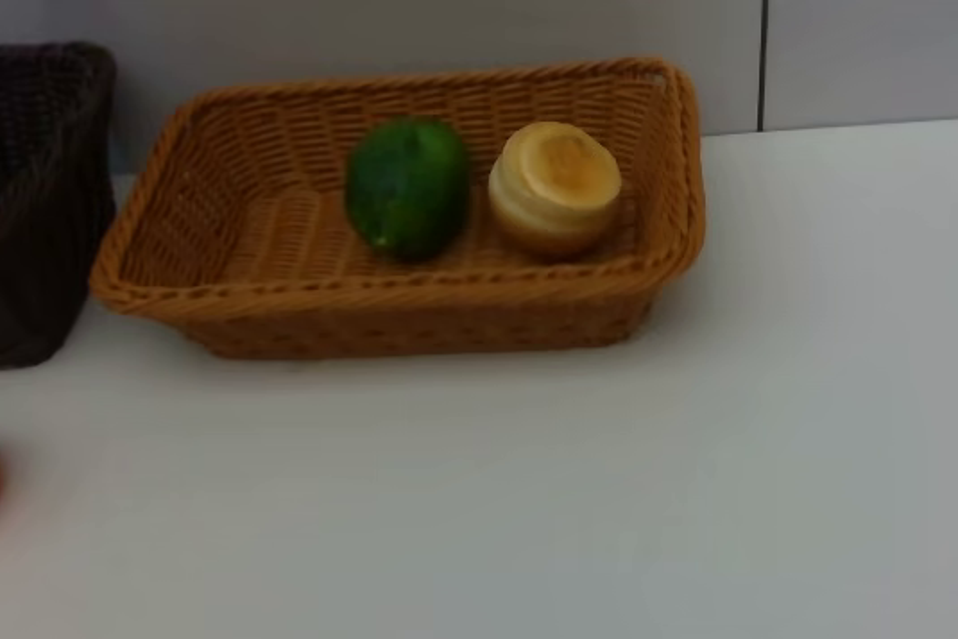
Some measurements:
> The tan basket at column 403, row 333 is how far from the dark basket at column 27, row 197? Reply in plain English.
The distance is about 7.5 in.
> So how long's the tan basket at column 403, row 333? Reply in plain English.
Looks like 11.5 in.
> Can you tell how far the dark basket at column 27, row 197 is from the camera? Reply in plain English.
Its depth is about 20.8 in.
